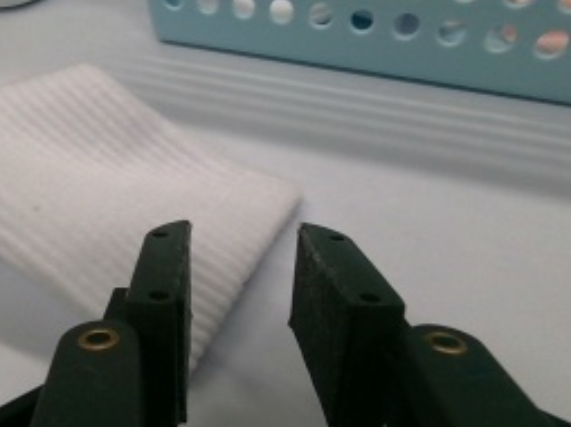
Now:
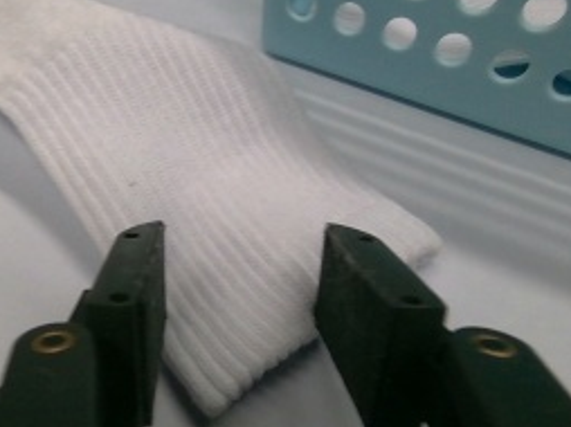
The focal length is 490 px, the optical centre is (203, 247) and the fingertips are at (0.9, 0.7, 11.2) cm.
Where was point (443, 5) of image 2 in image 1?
out of view
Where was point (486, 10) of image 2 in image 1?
out of view
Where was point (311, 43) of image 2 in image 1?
[200, 27]
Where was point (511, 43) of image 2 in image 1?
[356, 3]
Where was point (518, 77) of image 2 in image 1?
[369, 27]
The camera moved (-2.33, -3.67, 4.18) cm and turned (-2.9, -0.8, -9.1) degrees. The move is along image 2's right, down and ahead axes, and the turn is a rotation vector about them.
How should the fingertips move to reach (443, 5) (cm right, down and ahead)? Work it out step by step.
In image 1: out of view, so can't triangulate
Depth by eye: about 12.4 cm
Right of the camera = (x - centre x) * depth / focal length = (443 - 203) * 12.4 / 490 = 6.1 cm
Down from the camera = (y - centre y) * depth / focal length = (5 - 247) * 12.4 / 490 = -6.1 cm
From the fingertips = (right, down, depth) - fingertips = (6.1, -6.1, 12.4) - (0.9, 0.7, 11.2) = (5.2, -6.8, 1.2) cm
Between the fingers? no
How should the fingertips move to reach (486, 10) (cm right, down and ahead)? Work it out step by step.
In image 1: out of view, so can't triangulate
Depth by eye: about 12.0 cm
Right of the camera = (x - centre x) * depth / focal length = (486 - 203) * 12.0 / 490 = 6.9 cm
Down from the camera = (y - centre y) * depth / focal length = (10 - 247) * 12.0 / 490 = -5.8 cm
From the fingertips = (right, down, depth) - fingertips = (6.9, -5.8, 12.0) - (0.9, 0.7, 11.2) = (6.0, -6.5, 0.8) cm
Between the fingers? no
